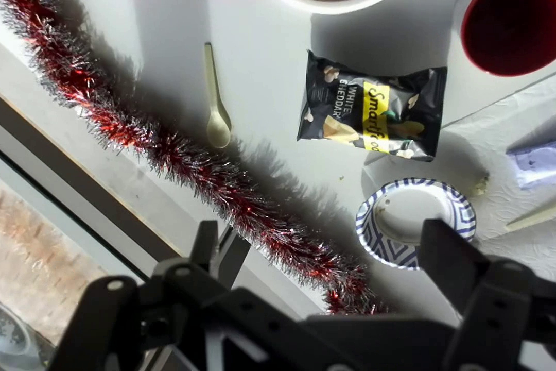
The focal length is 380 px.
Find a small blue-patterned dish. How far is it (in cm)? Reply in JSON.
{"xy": [413, 200], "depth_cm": 52.6}
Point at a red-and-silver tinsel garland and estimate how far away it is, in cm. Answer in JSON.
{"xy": [127, 128], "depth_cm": 57.1}
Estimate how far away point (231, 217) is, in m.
0.581
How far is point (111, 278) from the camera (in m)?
0.109
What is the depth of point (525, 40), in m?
0.348
